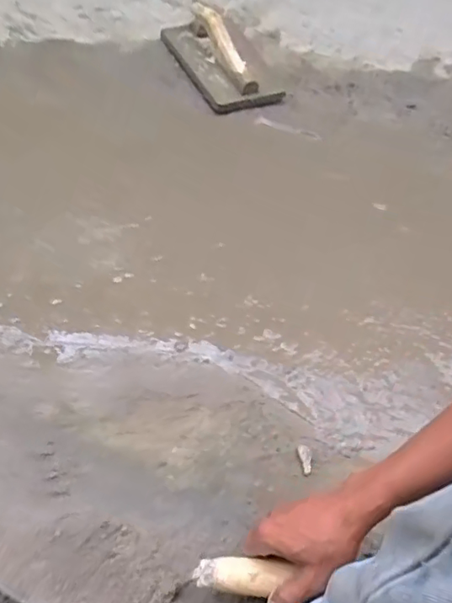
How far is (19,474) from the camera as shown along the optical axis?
61.8 cm

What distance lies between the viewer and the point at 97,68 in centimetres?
113.2

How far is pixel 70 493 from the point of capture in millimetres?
605

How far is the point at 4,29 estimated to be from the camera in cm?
129.8

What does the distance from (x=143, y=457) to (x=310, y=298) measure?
12.57 inches

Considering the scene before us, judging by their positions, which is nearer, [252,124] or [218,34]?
[252,124]

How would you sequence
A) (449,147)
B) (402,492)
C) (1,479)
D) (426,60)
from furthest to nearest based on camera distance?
(426,60) → (449,147) → (1,479) → (402,492)

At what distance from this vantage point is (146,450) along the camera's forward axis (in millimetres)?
638

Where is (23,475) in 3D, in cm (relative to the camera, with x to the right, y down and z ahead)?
(-22.5, 19.3, 61.7)

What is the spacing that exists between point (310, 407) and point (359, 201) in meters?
0.387

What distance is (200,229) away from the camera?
900 millimetres

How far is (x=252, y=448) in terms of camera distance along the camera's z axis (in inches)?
25.52

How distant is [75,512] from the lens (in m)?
0.594

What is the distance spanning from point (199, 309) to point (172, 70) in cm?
65.4

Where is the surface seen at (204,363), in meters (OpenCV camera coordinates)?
(-0.028, 0.079, 0.714)

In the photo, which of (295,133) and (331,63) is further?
(331,63)

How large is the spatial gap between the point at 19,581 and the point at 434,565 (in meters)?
0.416

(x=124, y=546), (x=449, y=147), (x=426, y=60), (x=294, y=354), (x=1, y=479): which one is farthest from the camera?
(x=426, y=60)

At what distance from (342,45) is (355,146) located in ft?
1.260

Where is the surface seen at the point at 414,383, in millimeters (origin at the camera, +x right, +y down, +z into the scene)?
(233, 103, 697)

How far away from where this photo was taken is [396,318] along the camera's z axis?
759 millimetres

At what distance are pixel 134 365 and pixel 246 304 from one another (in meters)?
0.172
